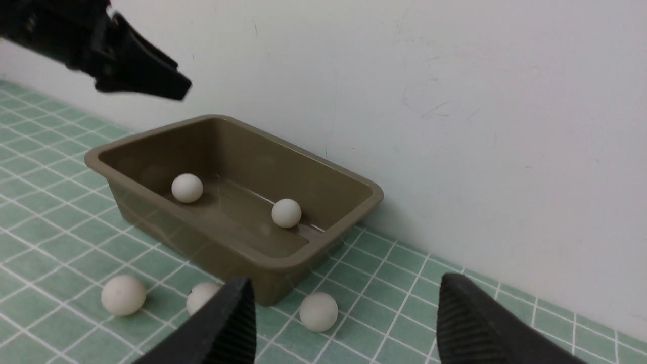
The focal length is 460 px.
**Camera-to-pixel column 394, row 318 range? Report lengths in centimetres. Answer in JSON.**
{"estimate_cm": 43.1}

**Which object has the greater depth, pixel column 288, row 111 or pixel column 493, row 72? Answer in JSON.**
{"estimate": "pixel column 288, row 111"}

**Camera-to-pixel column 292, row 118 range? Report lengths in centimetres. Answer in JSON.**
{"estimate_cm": 55.0}

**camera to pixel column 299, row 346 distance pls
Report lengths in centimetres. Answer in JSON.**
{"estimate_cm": 39.6}

